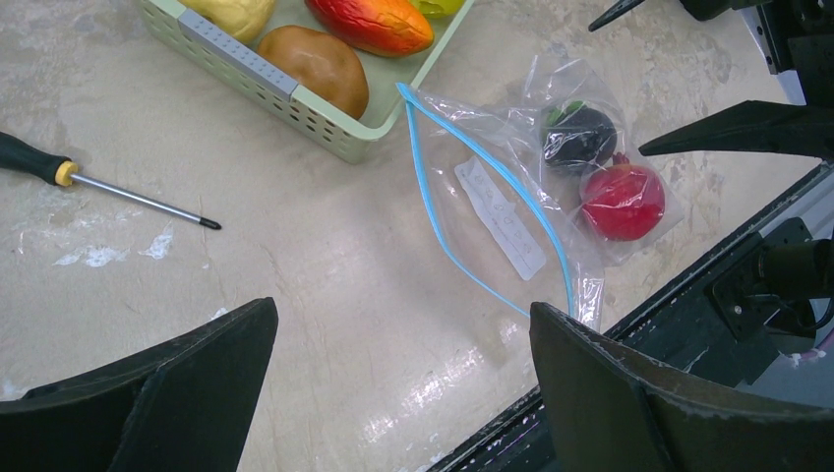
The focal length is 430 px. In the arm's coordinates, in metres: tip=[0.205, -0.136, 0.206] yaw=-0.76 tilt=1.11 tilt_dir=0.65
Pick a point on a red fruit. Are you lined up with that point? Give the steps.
Red fruit: pixel (624, 196)
Going straight down, the gripper lands at: (334, 327)
Error right in the picture ≈ 0.241 m
Error up in the picture ≈ 0.116 m
Picture right, in the arm's axes = (cos(yaw), sin(yaw)) = (cos(-0.76), sin(-0.76)) = (0.725, -0.689)
Picture up, in the arm's axes = (-sin(yaw), cos(yaw)) = (0.689, 0.725)
Move = error right · picture right + error up · picture up = 0.241 · (0.725, -0.689) + 0.116 · (0.689, 0.725) = (0.255, -0.082) m
New position = tip + move = (0.205, -0.136) + (0.255, -0.082) = (0.460, -0.218) m
Length of the move = √(0.255² + (-0.082)²) = 0.268 m
Lined up (within 0.02 m)? 0.268 ≥ 0.02, so no
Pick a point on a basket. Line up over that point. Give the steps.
Basket: pixel (181, 29)
Going straight down, the gripper lands at: (334, 327)
Error right in the picture ≈ -0.116 m
Error up in the picture ≈ 0.180 m
Picture right, in the arm's axes = (cos(yaw), sin(yaw)) = (cos(-0.76), sin(-0.76)) = (0.725, -0.689)
Picture up, in the arm's axes = (-sin(yaw), cos(yaw)) = (0.689, 0.725)
Move = error right · picture right + error up · picture up = -0.116 · (0.725, -0.689) + 0.180 · (0.689, 0.725) = (0.040, 0.210) m
New position = tip + move = (0.205, -0.136) + (0.040, 0.210) = (0.245, 0.074) m
Length of the move = √(0.040² + 0.210²) = 0.214 m
Lined up already (within 0.02 m)? 0.214 ≥ 0.02, so no
